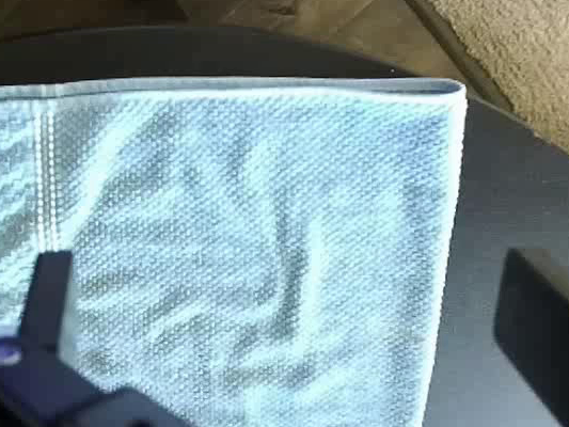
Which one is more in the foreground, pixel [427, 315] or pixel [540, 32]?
pixel [427, 315]
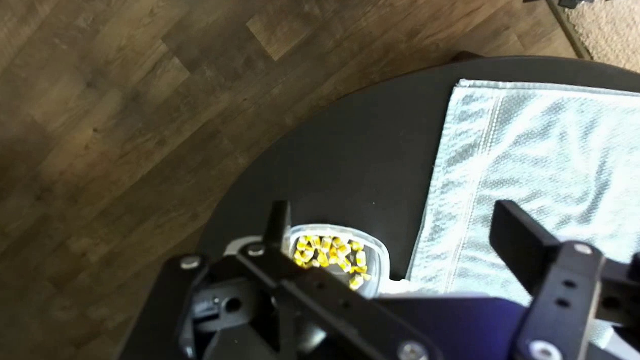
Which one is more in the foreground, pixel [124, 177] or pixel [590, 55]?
pixel [590, 55]
